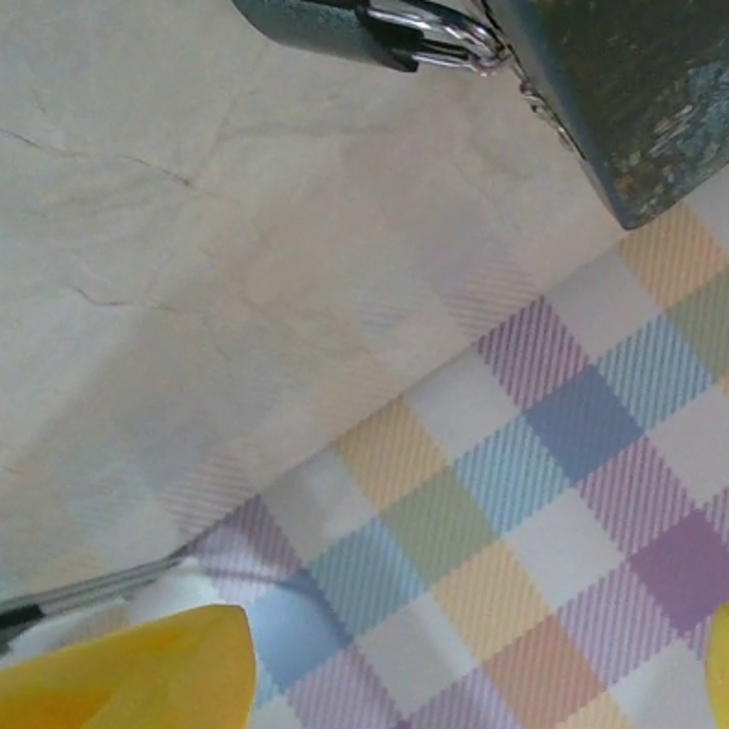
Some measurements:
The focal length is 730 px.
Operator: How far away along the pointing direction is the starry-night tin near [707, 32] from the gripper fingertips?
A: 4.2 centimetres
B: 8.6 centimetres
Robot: A
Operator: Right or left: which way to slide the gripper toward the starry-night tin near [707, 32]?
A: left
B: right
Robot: B
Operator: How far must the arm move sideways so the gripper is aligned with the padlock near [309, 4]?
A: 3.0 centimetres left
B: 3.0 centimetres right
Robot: A
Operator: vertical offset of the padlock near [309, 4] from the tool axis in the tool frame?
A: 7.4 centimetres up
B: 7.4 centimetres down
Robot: A
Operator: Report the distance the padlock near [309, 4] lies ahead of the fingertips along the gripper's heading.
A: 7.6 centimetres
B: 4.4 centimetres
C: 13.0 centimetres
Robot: A
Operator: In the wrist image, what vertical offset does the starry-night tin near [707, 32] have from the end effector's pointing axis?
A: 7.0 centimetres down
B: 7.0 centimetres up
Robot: B
